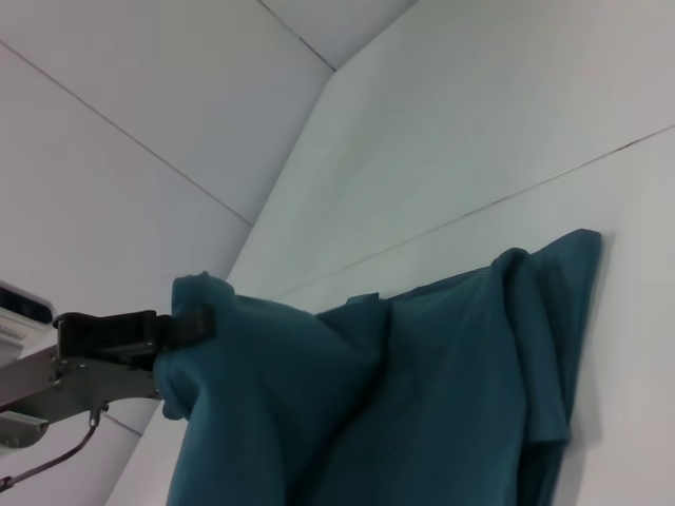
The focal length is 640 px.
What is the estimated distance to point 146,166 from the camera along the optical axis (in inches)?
39.95

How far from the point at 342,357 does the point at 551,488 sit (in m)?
0.158

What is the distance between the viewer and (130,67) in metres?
1.032

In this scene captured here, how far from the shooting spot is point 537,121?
54.2 cm

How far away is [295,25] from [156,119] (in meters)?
0.350

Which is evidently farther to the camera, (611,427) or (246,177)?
(246,177)

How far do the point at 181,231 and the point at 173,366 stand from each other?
26.67 inches

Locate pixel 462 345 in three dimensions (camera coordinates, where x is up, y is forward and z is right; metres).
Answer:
(-0.059, 0.420, 0.078)

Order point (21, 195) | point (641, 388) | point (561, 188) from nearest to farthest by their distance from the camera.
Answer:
point (641, 388)
point (561, 188)
point (21, 195)

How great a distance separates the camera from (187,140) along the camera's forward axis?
106.6cm

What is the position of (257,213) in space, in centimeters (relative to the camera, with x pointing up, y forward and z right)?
(7.4, 111.8, -15.0)

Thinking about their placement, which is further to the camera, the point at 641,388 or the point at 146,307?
the point at 146,307

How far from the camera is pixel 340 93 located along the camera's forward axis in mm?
1156

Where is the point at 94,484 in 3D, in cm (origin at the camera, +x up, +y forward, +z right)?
(-31.0, 87.4, -33.7)

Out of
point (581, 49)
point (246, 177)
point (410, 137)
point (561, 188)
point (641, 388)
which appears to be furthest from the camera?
point (246, 177)

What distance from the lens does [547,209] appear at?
1.507ft

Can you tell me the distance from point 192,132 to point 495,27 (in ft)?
1.787

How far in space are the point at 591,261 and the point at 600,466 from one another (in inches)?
5.19

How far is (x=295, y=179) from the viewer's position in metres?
1.053

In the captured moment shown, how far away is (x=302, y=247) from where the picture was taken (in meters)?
0.833

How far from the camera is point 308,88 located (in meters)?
1.241

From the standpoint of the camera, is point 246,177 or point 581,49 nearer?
point 581,49

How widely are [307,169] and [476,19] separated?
35.2 cm
